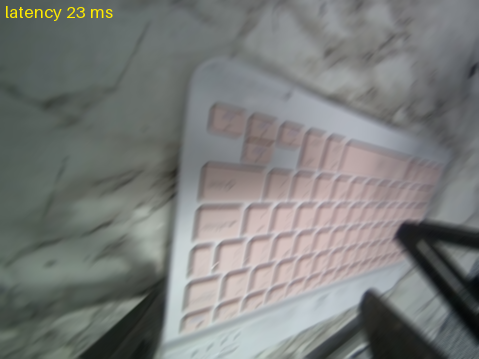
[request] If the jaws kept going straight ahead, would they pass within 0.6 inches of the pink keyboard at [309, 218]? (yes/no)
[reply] no
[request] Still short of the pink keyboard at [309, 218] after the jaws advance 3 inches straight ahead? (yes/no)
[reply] no
